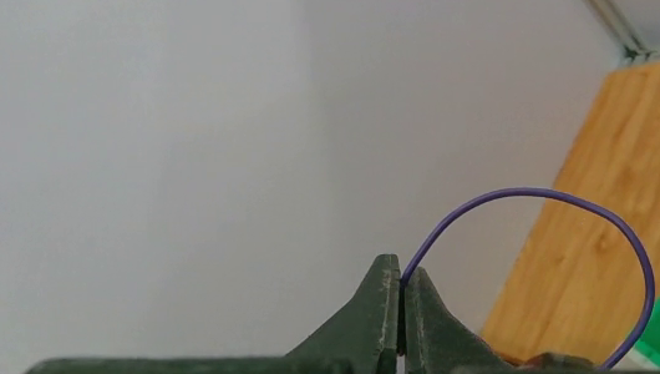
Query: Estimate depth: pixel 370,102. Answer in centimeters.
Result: 74.0 centimeters
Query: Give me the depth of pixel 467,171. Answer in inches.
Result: 31.8 inches
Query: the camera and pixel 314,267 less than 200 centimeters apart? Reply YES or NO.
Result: YES
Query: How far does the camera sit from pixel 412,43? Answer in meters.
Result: 0.768 meters
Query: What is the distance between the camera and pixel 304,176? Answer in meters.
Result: 0.701 meters
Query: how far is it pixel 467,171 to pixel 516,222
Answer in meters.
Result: 0.129 meters
